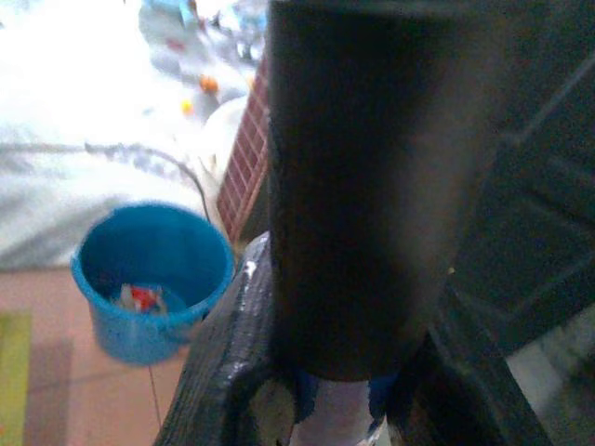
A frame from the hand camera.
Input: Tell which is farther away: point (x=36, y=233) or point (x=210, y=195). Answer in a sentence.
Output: Between point (x=36, y=233) and point (x=210, y=195), the object deeper in the scene is point (x=210, y=195).
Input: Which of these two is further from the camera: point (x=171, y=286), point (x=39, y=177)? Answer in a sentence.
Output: Of the pair point (x=171, y=286) and point (x=39, y=177), the one farther out is point (x=39, y=177).
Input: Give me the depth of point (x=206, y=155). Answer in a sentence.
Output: The z-distance from the camera to point (x=206, y=155) is 1201 mm.
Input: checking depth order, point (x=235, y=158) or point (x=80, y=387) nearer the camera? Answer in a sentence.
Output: Of point (x=235, y=158) and point (x=80, y=387), the lower depth value goes to point (x=80, y=387).
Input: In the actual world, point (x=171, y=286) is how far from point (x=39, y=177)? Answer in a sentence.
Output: A string stretched from point (x=171, y=286) to point (x=39, y=177) would measure 479 mm.
